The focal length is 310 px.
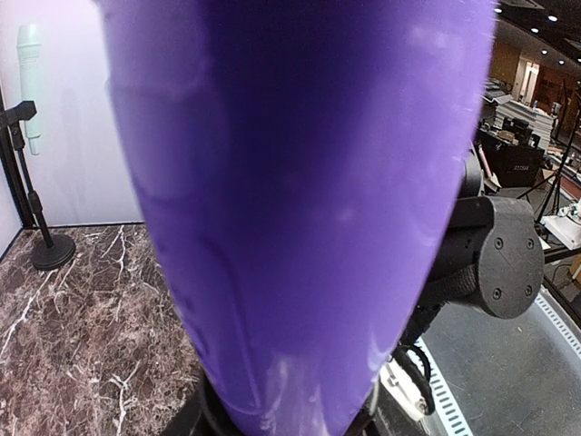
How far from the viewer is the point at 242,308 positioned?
0.045 metres

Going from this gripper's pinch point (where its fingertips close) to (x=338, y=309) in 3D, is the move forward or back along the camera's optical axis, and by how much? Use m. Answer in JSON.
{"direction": "back", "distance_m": 0.047}

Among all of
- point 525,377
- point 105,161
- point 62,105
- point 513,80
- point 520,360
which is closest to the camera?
point 525,377

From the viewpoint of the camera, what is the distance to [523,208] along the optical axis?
0.487 ft

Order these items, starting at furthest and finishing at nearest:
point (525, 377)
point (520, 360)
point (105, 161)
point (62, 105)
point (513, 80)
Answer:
point (513, 80) → point (105, 161) → point (62, 105) → point (520, 360) → point (525, 377)

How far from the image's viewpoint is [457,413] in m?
0.333

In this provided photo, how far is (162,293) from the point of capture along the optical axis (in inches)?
19.79

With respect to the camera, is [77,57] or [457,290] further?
[77,57]

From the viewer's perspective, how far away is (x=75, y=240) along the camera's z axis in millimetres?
591

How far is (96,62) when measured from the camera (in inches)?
20.30

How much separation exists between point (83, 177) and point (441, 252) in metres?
0.764

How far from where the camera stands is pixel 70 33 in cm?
46.3

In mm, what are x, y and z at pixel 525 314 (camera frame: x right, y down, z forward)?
(497, 195, 485)

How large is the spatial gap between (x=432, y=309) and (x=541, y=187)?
4.098 metres

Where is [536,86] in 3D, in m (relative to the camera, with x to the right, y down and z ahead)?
(3.810, -1.990, 3.289)

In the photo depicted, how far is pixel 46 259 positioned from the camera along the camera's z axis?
509 mm

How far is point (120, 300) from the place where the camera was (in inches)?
18.71

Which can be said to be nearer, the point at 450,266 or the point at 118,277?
the point at 450,266

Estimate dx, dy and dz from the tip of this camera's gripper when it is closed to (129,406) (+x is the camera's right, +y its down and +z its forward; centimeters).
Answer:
(-20.4, 19.1, 23.2)

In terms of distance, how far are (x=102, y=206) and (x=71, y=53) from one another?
0.386 meters

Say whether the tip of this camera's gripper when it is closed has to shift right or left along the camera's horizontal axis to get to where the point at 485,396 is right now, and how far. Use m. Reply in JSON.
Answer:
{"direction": "right", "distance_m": 0.304}

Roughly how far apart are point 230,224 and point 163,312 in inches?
19.33

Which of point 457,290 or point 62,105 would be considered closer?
point 457,290

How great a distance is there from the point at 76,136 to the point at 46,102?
0.114 m

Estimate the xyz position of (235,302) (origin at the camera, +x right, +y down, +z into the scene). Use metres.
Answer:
(-0.007, 0.012, 0.045)

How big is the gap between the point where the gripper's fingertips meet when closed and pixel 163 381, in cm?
36.1

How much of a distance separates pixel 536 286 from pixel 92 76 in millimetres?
762
